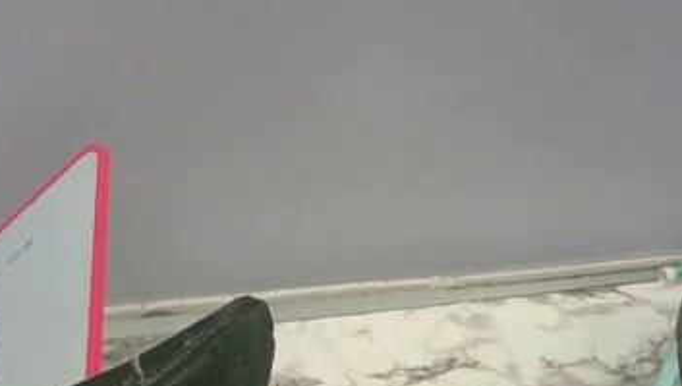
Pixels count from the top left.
Q1. Can you tell how far point [263, 234] is from the camera?
A1. 30.3 inches.

Q2. From where this photo was taken, how far away is point [321, 205]?
A2. Approximately 29.8 inches.

Q3. What depth does the camera see point [10, 74] at?
A3. Approximately 24.7 inches.

